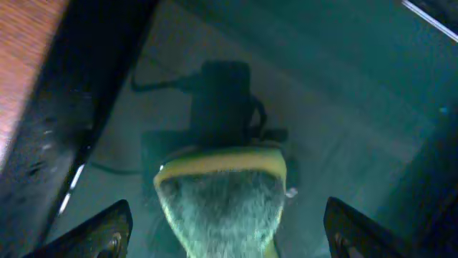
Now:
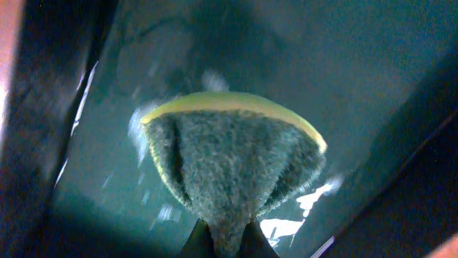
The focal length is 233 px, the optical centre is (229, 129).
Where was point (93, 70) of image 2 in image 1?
[79, 166]
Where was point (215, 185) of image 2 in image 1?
moved
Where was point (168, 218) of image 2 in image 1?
out of view
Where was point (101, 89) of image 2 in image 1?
[86, 185]
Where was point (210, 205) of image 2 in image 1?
moved
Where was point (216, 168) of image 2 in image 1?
moved
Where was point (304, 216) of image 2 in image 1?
out of view
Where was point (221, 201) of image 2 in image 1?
moved
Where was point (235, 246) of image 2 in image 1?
on the gripper
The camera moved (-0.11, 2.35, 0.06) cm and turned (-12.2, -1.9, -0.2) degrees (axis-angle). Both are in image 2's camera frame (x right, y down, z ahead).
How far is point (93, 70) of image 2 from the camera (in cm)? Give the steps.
Same point in image 1: (79, 166)
Lens distortion: small
Without the rotation = (79, 166) rotated by (12.2, 1.9, 0.2) degrees = (91, 115)
Shift in y = 115 - 70 = 45 px
Pixels from centre = 115 - 129 = -14 px
Depth = (focal length · move down - pixels from centre · move ahead) / shift = (233 · 2.35 - (-14) · 0.06) / 45 = (547.55 - (-0.84)) / 45 = 548.39 / 45 = 12.2 cm
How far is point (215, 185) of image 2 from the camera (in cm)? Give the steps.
Same point in image 1: it moved, so can't triangulate
Estimated depth ≈ 7.6 cm
